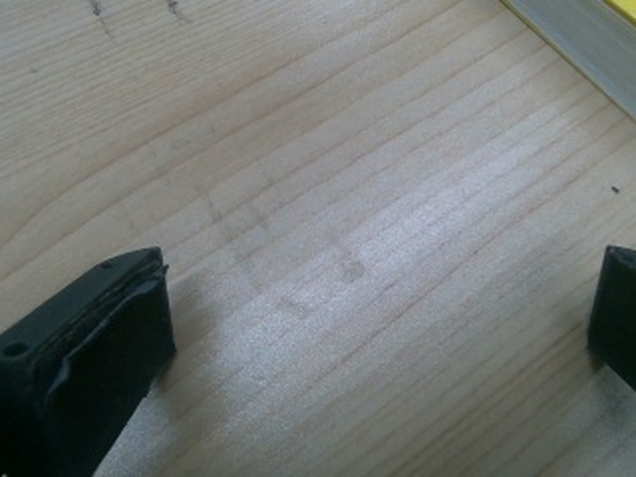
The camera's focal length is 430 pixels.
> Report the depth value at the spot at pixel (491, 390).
around 3.7 inches
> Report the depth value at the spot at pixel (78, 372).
around 2.4 inches
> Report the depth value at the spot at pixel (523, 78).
around 4.8 inches
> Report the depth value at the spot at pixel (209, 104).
around 4.9 inches
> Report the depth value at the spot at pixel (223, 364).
around 3.9 inches
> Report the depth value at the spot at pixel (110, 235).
around 4.3 inches
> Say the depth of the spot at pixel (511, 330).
around 3.9 inches
